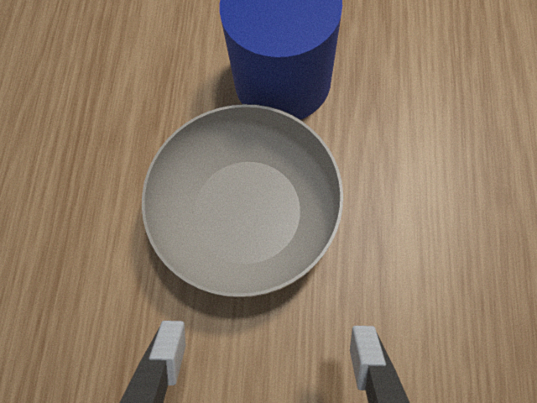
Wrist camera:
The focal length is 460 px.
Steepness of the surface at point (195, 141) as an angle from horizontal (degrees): 62 degrees
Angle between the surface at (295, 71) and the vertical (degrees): 0 degrees
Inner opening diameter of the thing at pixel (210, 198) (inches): 3.2 in
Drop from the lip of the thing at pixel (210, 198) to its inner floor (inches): 1.0 in
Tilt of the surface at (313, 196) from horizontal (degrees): 39 degrees
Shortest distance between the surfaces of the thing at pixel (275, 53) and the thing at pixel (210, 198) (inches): 0.3 in
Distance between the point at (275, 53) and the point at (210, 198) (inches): 2.9 in
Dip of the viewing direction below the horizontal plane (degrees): 72 degrees
